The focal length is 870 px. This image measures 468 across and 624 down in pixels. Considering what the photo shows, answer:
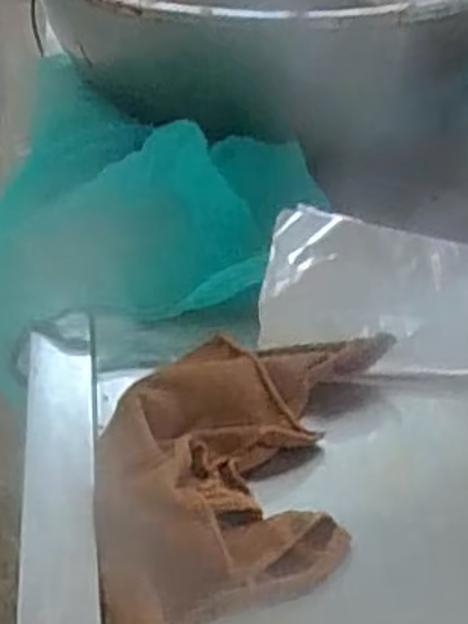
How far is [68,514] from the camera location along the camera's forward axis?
2.632 feet

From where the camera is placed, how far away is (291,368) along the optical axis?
72.0 centimetres

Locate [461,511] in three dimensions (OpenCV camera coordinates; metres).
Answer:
(0.179, 0.157, 0.697)

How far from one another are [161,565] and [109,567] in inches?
1.31

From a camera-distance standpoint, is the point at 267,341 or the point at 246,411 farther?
the point at 267,341

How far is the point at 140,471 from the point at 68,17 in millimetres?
546

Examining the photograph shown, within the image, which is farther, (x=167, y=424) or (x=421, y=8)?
(x=421, y=8)

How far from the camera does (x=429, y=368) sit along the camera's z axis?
0.739m

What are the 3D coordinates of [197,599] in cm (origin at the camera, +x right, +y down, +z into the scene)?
(-2.3, 18.3, 56.7)

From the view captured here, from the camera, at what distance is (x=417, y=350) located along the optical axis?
29.23 inches

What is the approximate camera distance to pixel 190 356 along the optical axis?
2.355 ft

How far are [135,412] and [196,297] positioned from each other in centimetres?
14.1

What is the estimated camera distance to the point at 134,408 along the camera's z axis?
65.9 centimetres

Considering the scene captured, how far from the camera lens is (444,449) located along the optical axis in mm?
704

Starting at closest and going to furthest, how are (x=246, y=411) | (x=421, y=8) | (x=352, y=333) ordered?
(x=246, y=411) < (x=352, y=333) < (x=421, y=8)

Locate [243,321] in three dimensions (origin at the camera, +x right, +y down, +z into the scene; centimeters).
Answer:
(0.8, 0.8, 74.6)

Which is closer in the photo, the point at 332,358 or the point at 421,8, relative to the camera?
the point at 332,358

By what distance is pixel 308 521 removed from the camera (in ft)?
2.014

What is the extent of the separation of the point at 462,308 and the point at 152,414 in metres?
0.297

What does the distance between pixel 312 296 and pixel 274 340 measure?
56mm

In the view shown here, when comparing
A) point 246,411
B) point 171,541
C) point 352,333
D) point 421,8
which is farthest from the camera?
point 421,8

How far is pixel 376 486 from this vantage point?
695mm

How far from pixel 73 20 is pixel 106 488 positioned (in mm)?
552
